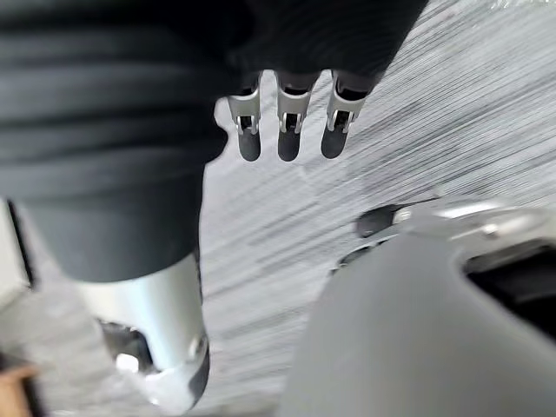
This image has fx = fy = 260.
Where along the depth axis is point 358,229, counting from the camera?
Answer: Approx. 23.2 inches.
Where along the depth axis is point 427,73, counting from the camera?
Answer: Approx. 21.0 inches.
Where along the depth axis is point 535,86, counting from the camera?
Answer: Approx. 18.1 inches.
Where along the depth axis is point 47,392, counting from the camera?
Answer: Approx. 39.4 inches.
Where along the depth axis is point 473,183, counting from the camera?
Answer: Approx. 19.6 inches.
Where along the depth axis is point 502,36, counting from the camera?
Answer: Approx. 18.8 inches.
